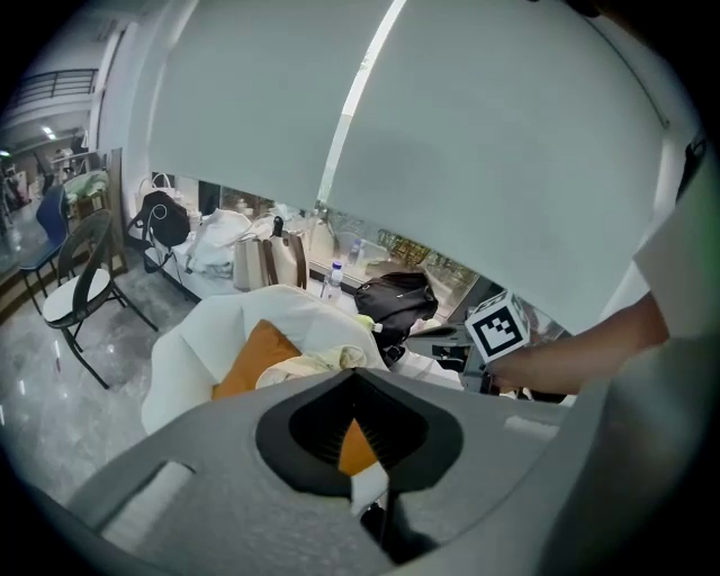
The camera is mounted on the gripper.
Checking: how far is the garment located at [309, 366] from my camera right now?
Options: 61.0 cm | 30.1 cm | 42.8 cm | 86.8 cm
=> 42.8 cm
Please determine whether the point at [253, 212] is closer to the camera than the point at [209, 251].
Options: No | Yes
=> No
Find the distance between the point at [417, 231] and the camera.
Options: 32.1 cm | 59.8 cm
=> 59.8 cm
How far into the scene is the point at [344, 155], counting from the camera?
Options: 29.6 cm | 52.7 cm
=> 52.7 cm
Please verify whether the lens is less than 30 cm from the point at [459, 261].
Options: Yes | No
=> No
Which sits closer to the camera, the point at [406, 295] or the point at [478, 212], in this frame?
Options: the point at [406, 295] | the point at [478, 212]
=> the point at [478, 212]
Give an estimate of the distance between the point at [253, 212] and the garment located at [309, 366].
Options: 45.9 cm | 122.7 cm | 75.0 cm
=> 122.7 cm
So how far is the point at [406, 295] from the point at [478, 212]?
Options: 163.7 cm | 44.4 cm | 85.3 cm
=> 44.4 cm
